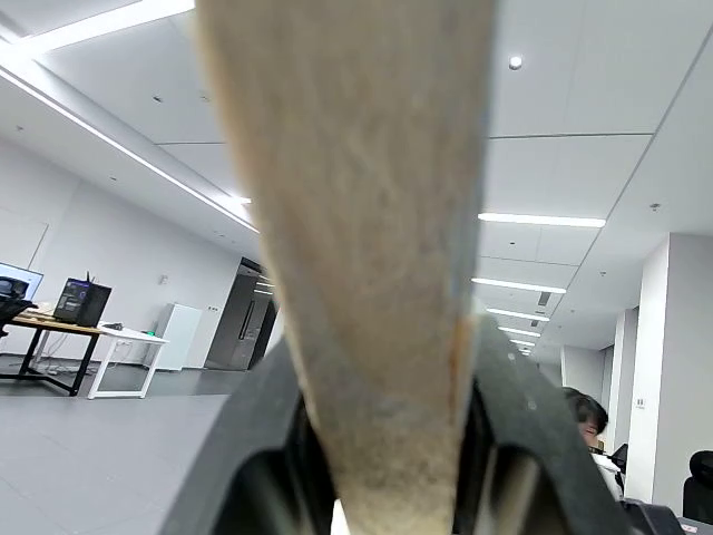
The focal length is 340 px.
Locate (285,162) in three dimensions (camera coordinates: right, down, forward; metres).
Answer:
(-0.011, -0.016, 0.044)

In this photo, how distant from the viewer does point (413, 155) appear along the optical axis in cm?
4.3

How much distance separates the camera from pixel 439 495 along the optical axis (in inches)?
2.49

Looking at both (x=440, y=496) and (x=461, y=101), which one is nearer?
(x=461, y=101)

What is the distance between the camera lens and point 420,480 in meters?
0.062

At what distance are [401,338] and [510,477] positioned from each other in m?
0.028

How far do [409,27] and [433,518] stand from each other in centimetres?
8.3

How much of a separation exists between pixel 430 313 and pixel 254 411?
0.114 ft

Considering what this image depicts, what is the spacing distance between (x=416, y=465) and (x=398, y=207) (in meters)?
0.045

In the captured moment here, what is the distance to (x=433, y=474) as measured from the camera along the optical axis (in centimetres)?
6.1

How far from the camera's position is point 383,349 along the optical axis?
0.051 meters

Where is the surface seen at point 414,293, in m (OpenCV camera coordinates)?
(0.007, 0.001, 0.048)

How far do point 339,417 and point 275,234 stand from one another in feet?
0.106

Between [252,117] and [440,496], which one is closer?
[252,117]

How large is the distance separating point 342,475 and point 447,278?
0.042 meters

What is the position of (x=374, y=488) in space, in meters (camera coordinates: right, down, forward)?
(0.001, 0.039, 0.064)

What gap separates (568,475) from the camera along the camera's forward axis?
0.049m

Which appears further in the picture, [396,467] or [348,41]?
[396,467]

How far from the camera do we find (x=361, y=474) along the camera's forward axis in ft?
0.204

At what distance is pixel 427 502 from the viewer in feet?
0.211

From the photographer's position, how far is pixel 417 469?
0.199ft
